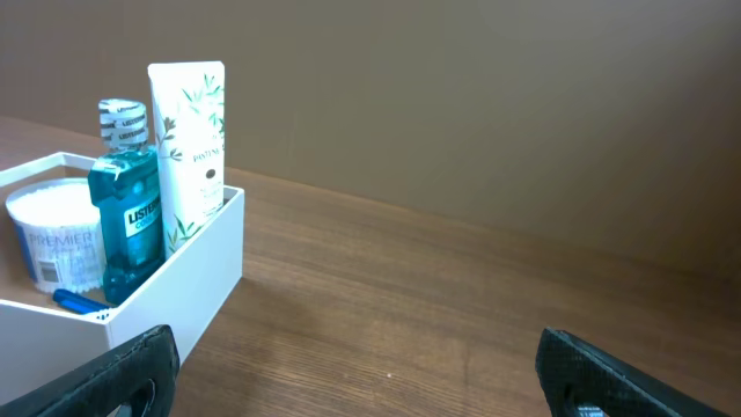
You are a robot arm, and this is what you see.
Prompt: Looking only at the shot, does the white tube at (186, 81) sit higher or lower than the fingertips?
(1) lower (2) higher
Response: 2

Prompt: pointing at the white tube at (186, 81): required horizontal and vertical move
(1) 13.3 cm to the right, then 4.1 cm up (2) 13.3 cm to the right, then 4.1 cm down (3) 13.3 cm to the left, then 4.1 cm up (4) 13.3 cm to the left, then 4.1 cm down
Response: 3

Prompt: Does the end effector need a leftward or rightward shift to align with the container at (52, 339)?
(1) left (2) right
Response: 1

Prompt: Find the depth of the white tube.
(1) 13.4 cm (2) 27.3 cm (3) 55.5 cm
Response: 2

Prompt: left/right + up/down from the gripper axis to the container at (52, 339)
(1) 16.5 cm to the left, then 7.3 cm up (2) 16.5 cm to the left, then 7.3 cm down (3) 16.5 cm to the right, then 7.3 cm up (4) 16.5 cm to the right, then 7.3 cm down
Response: 2

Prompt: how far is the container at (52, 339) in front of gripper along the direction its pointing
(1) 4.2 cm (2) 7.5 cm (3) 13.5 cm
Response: 2

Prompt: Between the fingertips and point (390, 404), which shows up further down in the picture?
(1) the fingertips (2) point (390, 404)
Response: 2

